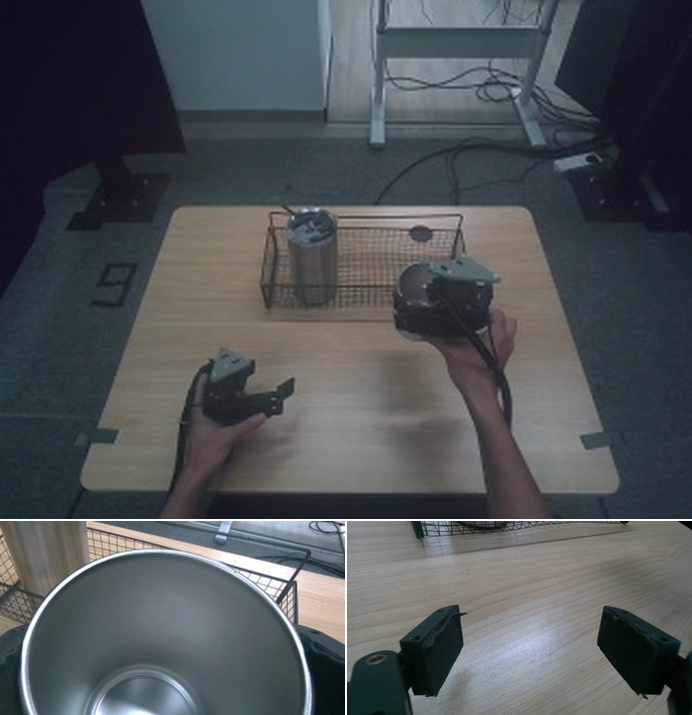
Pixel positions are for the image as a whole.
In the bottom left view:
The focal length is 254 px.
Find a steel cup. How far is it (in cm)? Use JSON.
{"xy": [164, 671], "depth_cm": 11.8}
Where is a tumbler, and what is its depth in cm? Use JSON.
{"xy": [43, 533], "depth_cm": 23.9}
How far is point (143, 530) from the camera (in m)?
1.656
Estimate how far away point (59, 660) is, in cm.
8.7
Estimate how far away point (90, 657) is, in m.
0.100
